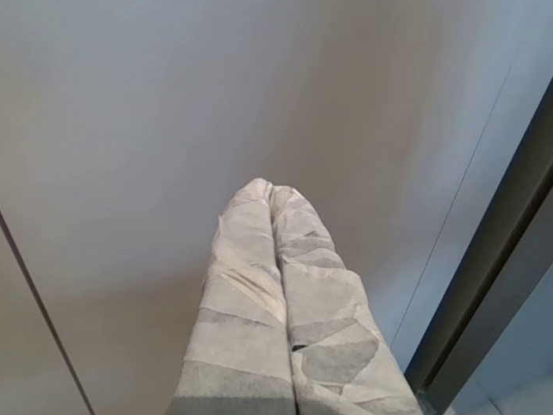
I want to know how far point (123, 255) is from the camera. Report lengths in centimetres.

around 45.0cm

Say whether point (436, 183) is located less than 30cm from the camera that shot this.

no

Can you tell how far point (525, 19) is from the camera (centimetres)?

around 49.4cm

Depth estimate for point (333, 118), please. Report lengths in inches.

around 18.0in

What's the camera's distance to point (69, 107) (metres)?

around 0.333m

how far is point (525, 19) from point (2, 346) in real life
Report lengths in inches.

around 22.7in

